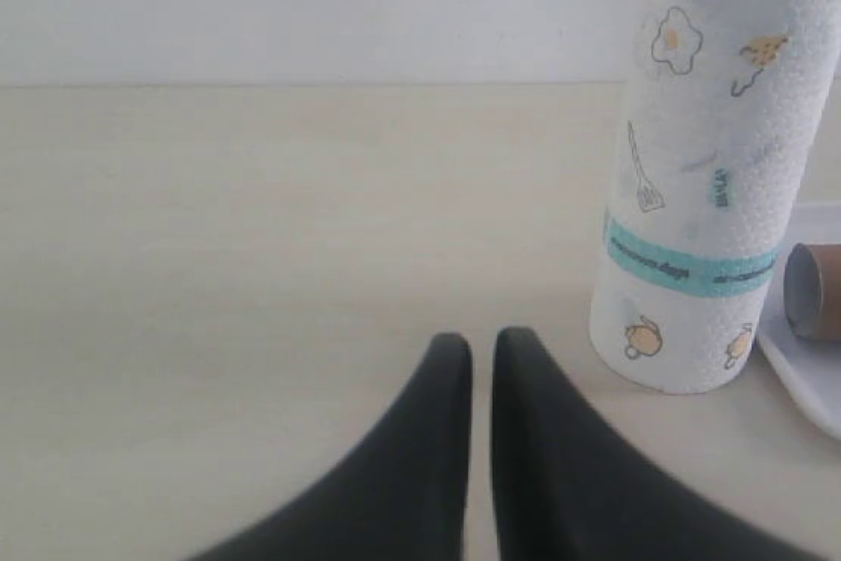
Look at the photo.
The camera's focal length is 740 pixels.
**Someone who gets it right says the roll is on which side of the gripper in the camera view, right or left?**
right

**Suppose two copies of the roll slid sideways at the same speed in opposite directions. Which way, left or right, is the one that exits the photo last going?**
left

